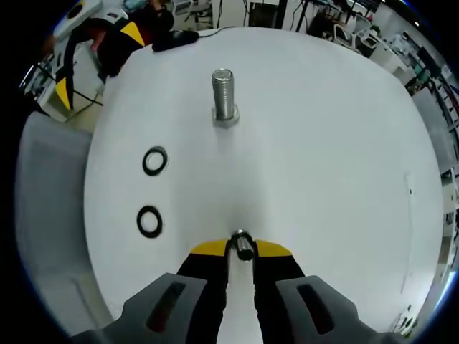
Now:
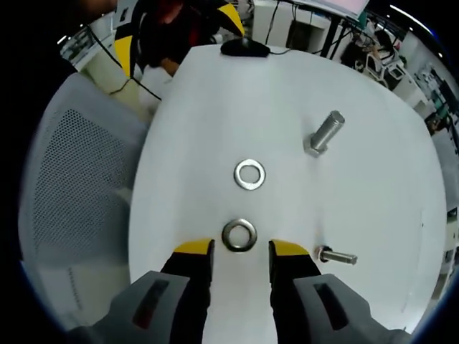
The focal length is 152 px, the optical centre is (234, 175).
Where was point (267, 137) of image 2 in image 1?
[175, 121]
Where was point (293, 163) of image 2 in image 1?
[200, 141]
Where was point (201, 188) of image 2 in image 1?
[120, 182]
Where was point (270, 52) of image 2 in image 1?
[199, 37]
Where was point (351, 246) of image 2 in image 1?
[293, 230]
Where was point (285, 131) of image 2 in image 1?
[195, 109]
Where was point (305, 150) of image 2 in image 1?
[213, 123]
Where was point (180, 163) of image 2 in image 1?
[108, 163]
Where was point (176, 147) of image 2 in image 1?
[106, 150]
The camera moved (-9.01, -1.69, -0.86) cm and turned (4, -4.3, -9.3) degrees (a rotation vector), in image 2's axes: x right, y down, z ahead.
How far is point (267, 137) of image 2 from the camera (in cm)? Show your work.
In image 1: (175, 121)
Lens distortion: too large to triangulate
Depth ≈ 18.6 cm
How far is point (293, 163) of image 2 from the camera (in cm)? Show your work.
In image 1: (200, 141)
Lens distortion: small
Corrected for the turn = (200, 141) rotated by (-4, 4.3, 9.3) degrees = (217, 148)
Disparity in x = 217 - 293 = -76 px
Pixels from centre = 217 - 234 = -17 px
Depth = (focal length × move right - pixels from centre × move ahead) / disparity = (152 × (-9.01) - (-17) × (-0.86)) / (-76) = (-1369.52 - 14.62) / (-76) = -1384.14 / (-76) = 18.2 cm
